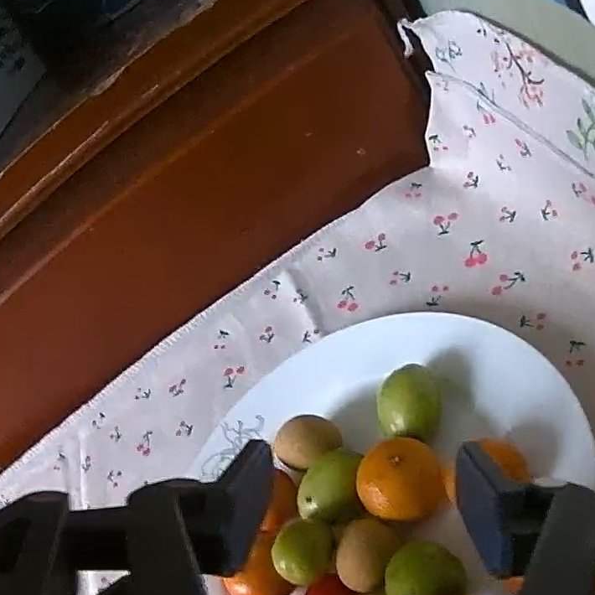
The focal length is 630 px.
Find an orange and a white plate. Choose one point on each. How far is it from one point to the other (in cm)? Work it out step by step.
Orange: at (399, 480), depth ≈ 23.2 cm
White plate: at (501, 390), depth ≈ 25.9 cm
Offset in the image plane ≈ 5.5 cm
Depth offset = 25.9 - 23.2 = 2.7 cm
Distance = sqrt(offset in the image plane^2 + depth offset^2) = sqrt(5.5^2 + 2.7^2) = 6.1 cm
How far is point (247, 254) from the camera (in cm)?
40.2
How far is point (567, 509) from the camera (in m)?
0.085
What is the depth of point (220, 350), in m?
0.385
